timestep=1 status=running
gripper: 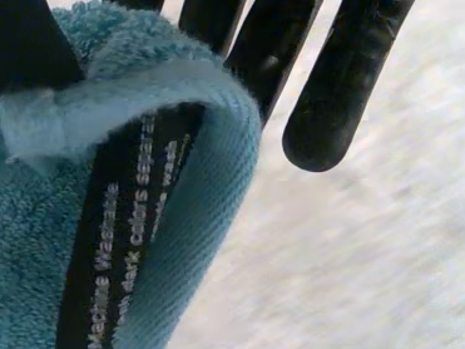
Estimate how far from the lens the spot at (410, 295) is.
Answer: 0.639 m.
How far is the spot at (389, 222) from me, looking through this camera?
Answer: 0.652 m.
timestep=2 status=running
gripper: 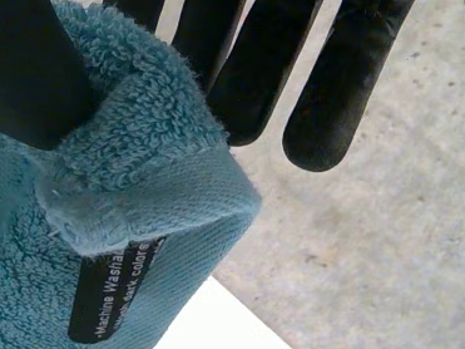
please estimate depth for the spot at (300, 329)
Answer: 0.659 m.
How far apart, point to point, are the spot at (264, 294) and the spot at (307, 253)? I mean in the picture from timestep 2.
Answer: 0.077 m.
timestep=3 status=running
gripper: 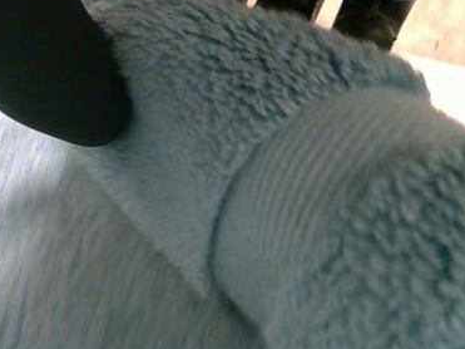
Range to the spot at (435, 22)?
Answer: 0.510 m.
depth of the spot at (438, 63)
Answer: 0.521 m.
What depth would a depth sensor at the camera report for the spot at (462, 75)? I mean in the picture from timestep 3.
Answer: 0.502 m.
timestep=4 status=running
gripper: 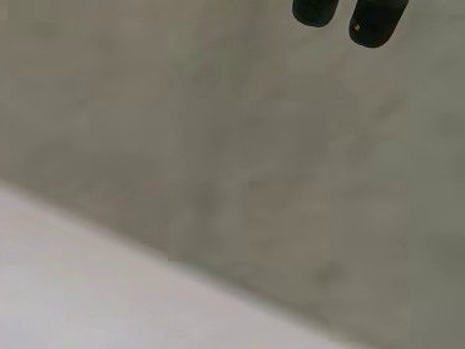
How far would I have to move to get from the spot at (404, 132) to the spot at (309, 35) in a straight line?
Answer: 0.156 m.
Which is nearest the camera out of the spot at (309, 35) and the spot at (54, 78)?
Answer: The spot at (309, 35).
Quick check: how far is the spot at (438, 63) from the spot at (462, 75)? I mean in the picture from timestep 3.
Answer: 0.028 m.
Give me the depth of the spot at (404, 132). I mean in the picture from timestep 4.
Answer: 0.592 m.
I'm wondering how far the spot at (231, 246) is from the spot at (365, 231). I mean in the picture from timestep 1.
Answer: 0.168 m.
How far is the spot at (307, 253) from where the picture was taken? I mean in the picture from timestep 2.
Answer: 0.645 m.
